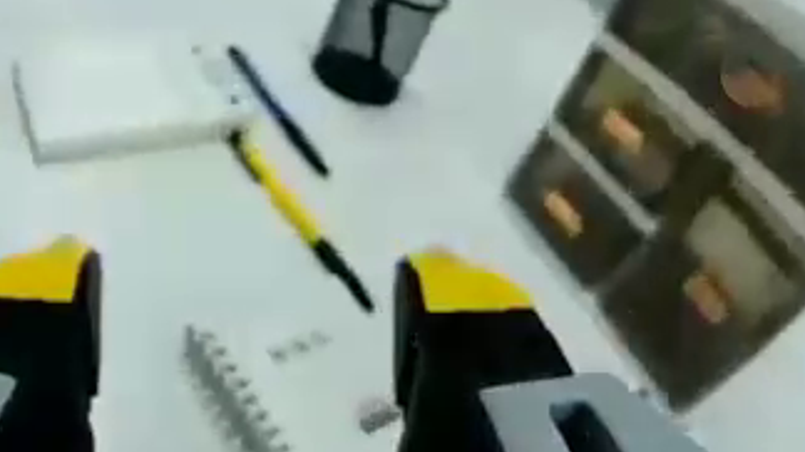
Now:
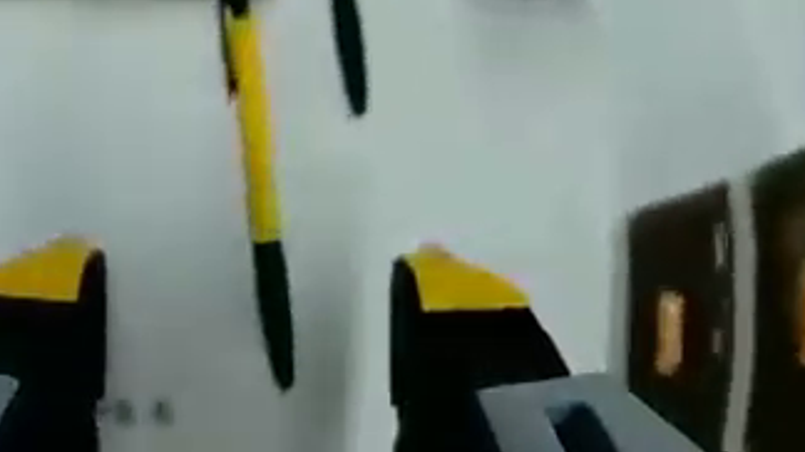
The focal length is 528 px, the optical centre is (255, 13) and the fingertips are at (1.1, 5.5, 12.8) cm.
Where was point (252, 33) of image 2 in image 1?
[255, 152]
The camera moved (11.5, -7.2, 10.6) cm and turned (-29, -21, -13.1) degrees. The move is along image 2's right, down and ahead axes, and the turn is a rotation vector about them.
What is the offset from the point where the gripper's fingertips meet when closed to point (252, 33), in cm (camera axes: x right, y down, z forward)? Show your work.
In image 1: (255, 152)
Lens distortion: small
Without the rotation = (255, 152) rotated by (29, 21, 13.1) degrees = (458, -101)
Disparity in x = 458 − 252 = 206 px
Pixels from centre = 458 − 255 = 203 px
Depth = (focal length × move right − pixels from centre × move ahead) ÷ disparity = (528 × 11.5 − 203 × 10.6) ÷ 206 = (6072 − 2151.8) ÷ 206 = 3920.2 ÷ 206 = 19.0 cm
Right of the camera = (x − centre x) × depth ÷ focal length = (252 − 255) × 19.0 ÷ 528 = -0.1 cm
Down from the camera = (y − centre y) × depth ÷ focal length = (33 − 13) × 19.0 ÷ 528 = 0.7 cm
From the fingertips = (right, down, depth) − fingertips = (-0.1, 0.7, 19.0) − (1.1, 5.5, 12.8) = (-1.2, -4.8, 6.2) cm
If I closed now, would that point be between the fingertips? no
